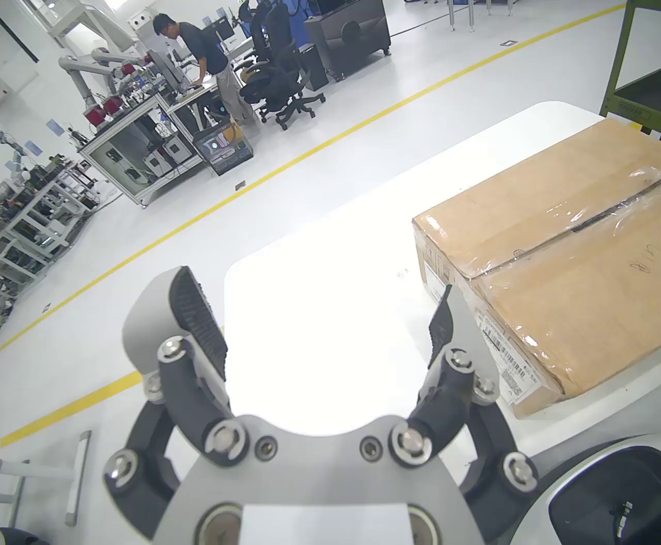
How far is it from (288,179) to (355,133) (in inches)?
28.26

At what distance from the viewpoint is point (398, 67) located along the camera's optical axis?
8.697 feet

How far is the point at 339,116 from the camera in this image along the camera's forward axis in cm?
248.1

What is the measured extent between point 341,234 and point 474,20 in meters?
4.189

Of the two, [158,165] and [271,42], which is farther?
[158,165]

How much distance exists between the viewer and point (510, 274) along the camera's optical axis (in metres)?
0.241

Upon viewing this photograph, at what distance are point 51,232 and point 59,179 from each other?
0.933 m

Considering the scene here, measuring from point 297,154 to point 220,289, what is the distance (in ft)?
4.970

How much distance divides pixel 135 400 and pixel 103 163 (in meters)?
2.961

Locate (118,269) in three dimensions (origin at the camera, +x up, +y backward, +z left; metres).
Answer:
(0.066, -2.468, 2.106)

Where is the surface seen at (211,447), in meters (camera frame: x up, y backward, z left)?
(-0.041, -0.057, 0.026)

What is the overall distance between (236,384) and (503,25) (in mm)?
4174

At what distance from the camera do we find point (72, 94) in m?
3.595

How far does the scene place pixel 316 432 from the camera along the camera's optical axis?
377 mm

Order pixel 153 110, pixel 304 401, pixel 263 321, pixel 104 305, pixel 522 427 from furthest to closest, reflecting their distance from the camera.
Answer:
pixel 153 110, pixel 104 305, pixel 263 321, pixel 304 401, pixel 522 427

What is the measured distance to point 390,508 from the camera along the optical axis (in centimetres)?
5.0

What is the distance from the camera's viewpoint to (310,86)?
317.1 cm

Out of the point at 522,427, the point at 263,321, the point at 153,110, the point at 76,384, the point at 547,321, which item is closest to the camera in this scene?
the point at 547,321

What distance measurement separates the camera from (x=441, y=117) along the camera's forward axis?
181.0 cm

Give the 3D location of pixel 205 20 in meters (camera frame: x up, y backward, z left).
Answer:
(4.523, -4.000, 2.063)

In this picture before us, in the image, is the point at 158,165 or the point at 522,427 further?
the point at 158,165

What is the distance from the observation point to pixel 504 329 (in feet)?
0.739

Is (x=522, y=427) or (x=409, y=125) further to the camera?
(x=409, y=125)
